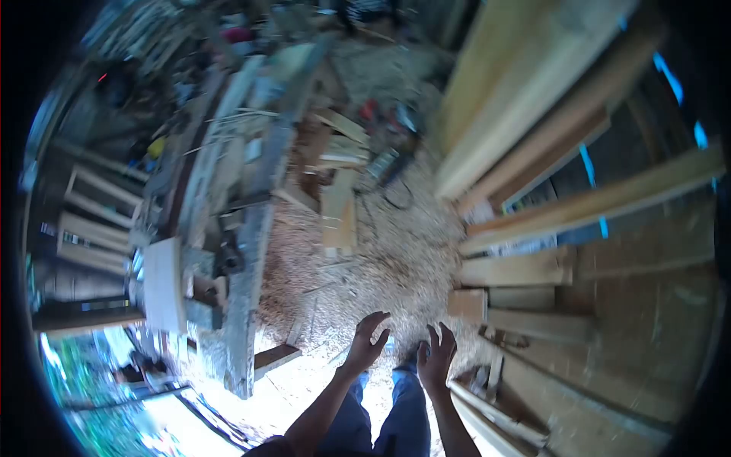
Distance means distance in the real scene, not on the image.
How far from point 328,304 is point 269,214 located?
0.674 m

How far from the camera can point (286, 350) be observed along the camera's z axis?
3.802ft

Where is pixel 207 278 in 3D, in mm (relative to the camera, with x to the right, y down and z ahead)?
(-712, 186, 803)

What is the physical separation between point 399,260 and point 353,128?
2.885 ft

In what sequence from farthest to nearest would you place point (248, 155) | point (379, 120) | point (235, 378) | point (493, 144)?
point (379, 120) → point (248, 155) → point (235, 378) → point (493, 144)

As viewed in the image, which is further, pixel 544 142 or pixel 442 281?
pixel 442 281

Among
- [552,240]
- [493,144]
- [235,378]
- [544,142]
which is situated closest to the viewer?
[544,142]

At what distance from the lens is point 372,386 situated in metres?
1.164

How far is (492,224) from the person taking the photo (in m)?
1.142

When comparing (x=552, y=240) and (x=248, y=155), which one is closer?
(x=248, y=155)

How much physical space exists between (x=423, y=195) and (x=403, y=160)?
9.64 inches

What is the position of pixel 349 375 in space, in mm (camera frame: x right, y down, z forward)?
(-54, 302, 441)

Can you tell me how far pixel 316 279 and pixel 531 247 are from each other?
1238mm

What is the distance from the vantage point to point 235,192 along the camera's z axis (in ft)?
2.953

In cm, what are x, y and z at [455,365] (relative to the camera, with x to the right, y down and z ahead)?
(43.9, 71.1, 108.5)

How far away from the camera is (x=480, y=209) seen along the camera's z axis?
3.794 ft

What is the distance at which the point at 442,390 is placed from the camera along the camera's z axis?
42.8 cm

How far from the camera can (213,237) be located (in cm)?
87.3

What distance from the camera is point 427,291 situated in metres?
1.165

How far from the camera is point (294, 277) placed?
1.303 meters

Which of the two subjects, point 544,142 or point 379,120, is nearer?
point 544,142

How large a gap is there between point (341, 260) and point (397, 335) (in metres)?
0.538

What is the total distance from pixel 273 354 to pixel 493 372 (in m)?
1.112
